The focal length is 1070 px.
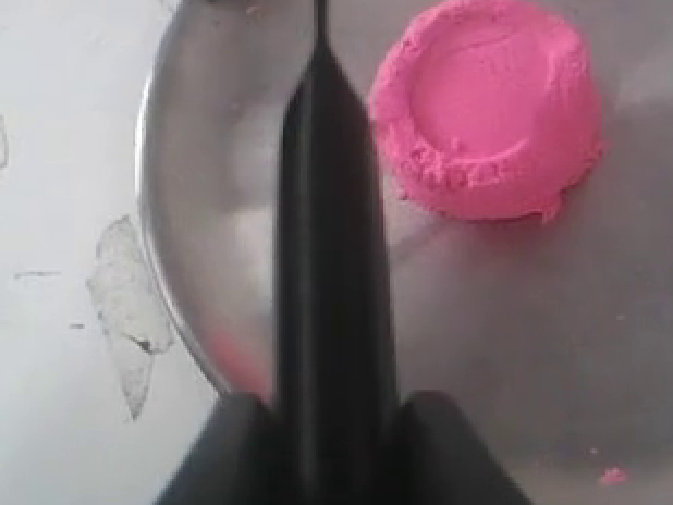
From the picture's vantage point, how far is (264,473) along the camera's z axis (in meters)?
0.10

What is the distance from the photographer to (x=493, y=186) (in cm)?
31.3

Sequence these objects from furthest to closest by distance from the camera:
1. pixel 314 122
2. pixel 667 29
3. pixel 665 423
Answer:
pixel 667 29, pixel 665 423, pixel 314 122

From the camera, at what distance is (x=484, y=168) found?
313 millimetres

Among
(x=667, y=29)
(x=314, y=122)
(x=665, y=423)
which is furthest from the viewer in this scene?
(x=667, y=29)

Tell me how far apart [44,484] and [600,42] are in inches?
9.03

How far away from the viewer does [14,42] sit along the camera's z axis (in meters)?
0.41

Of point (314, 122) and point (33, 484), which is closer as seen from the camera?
point (314, 122)

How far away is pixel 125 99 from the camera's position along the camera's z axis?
15.25 inches

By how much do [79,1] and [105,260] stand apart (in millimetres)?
113

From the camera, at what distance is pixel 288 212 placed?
0.405ft

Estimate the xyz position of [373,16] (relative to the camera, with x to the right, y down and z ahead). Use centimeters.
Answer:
(1.3, -8.4, 38.0)

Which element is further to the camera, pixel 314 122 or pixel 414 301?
pixel 414 301

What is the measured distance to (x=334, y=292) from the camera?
11.6 cm

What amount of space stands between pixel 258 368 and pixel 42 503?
79 mm

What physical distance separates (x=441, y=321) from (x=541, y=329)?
0.098 ft

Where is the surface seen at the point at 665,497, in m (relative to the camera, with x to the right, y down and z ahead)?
(0.089, 0.066, 0.295)

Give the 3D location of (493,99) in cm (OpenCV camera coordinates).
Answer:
(4.7, -4.6, 32.0)

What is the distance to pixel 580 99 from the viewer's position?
31.9cm

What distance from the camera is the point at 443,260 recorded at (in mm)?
338

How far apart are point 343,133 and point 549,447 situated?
203mm
